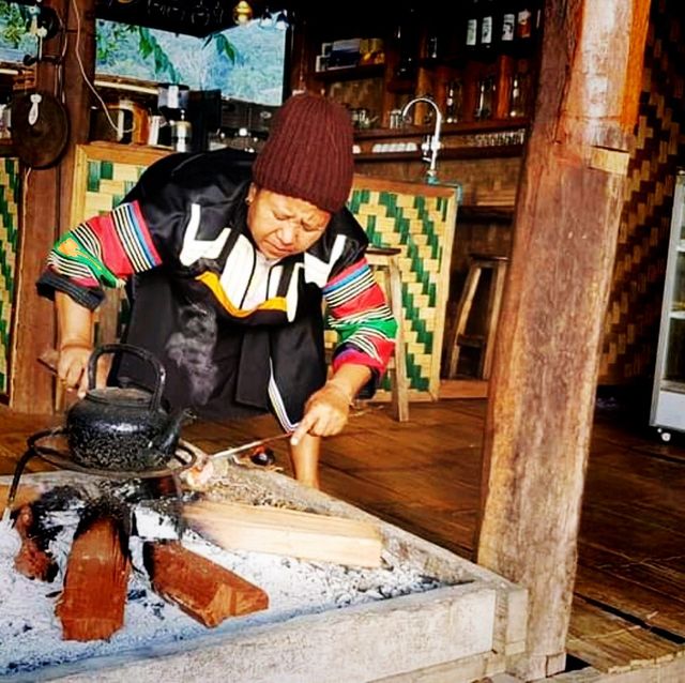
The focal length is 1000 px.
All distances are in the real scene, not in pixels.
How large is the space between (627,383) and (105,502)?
4611 mm

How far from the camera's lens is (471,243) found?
6.74 m

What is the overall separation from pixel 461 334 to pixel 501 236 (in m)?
0.92

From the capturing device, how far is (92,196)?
414cm

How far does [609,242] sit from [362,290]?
820 mm

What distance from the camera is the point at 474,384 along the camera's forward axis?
5570 mm

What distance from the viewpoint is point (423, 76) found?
7.56m

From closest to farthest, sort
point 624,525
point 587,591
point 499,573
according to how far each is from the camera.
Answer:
point 499,573
point 587,591
point 624,525

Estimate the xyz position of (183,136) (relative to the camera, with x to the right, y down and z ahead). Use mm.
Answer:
(-1028, -1325, 6480)

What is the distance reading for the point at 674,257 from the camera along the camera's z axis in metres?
4.64

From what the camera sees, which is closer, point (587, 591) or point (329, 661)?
point (329, 661)

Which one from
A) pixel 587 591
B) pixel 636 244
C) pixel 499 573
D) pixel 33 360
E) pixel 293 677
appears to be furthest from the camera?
pixel 636 244

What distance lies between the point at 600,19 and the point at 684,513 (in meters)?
1.98

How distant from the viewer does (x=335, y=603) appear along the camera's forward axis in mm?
1933

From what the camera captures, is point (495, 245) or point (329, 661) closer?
point (329, 661)

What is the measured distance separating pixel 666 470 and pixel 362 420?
4.59ft

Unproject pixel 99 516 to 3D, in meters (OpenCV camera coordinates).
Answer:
(-0.49, 0.35, 2.02)

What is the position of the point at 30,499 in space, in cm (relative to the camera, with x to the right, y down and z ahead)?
(-73, 37, 236)

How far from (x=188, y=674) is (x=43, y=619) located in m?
0.35

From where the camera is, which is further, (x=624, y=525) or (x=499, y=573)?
(x=624, y=525)

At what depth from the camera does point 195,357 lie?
2.72 m

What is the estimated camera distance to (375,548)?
210cm

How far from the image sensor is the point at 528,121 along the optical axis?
2002 millimetres
